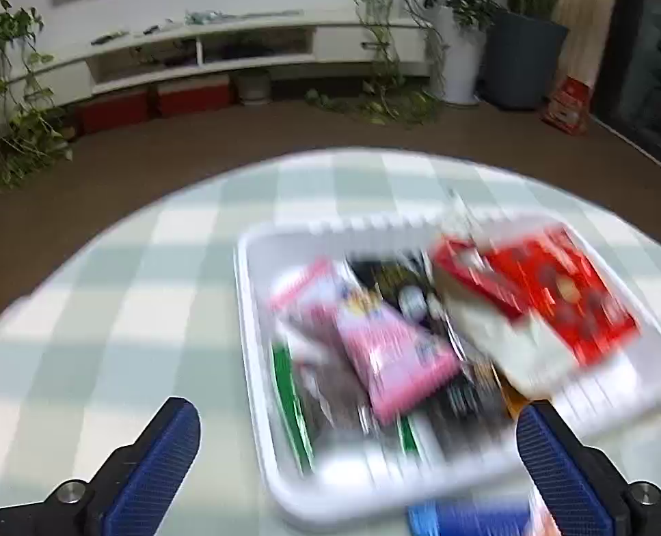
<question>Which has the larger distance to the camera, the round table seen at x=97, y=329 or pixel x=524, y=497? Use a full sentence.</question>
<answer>Given the round table seen at x=97, y=329 and pixel x=524, y=497, the farther one from the lens is the round table seen at x=97, y=329.</answer>
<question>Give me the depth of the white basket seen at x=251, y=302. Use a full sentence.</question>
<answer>The camera depth at the white basket seen at x=251, y=302 is 23.2 centimeters.</answer>
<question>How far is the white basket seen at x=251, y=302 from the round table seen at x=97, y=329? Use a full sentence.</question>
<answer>The 3D distance between the white basket seen at x=251, y=302 and the round table seen at x=97, y=329 comes to 11.7 centimeters.</answer>
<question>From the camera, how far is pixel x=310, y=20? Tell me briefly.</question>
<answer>The camera's distance to pixel x=310, y=20 comes out to 153.1 centimeters.</answer>
